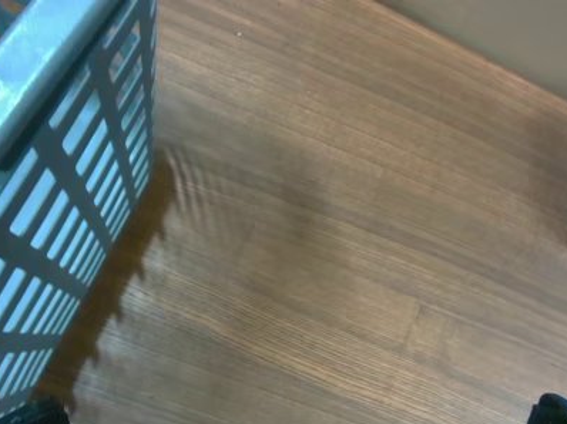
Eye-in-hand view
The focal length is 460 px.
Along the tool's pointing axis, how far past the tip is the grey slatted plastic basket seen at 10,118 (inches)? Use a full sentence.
The grey slatted plastic basket seen at 10,118 lies ahead of the gripper tips, along the gripper axis, by 1.5 inches.
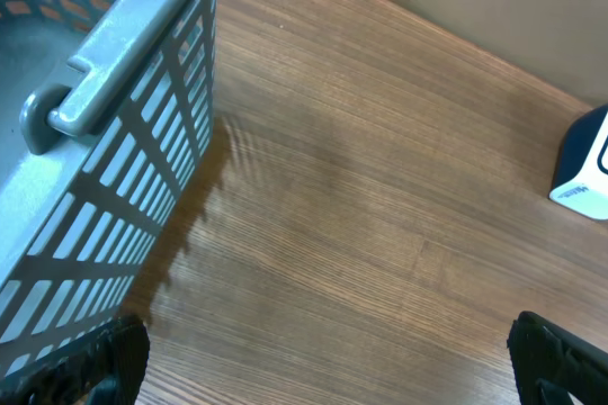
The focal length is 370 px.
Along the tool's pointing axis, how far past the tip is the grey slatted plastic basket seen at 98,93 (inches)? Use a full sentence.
The grey slatted plastic basket seen at 98,93 lies ahead of the gripper tips, along the gripper axis, by 1.5 inches.
